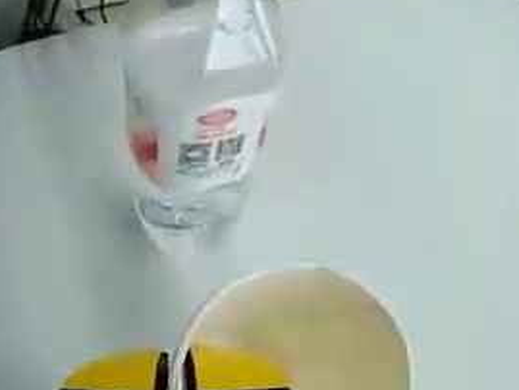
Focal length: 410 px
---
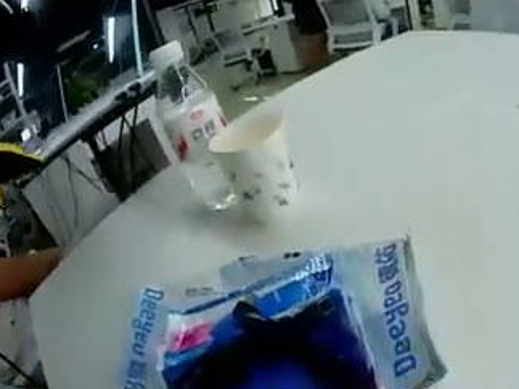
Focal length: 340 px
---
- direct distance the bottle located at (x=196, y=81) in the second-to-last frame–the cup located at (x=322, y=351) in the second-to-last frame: 3.5 inches.
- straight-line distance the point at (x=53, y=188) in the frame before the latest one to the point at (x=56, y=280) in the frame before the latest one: 2.4 inches.
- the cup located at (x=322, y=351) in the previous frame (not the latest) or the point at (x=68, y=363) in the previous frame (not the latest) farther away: The point at (x=68, y=363) in the previous frame (not the latest).
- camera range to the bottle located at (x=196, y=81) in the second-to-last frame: 4.7 inches.
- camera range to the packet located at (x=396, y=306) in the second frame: 6.3 inches.
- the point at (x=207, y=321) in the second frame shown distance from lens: 8.2 inches.
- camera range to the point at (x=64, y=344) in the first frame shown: 6.6 inches.
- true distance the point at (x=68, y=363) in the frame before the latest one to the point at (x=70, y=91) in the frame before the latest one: 7.6 inches.
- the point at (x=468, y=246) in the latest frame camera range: 7.6 inches.
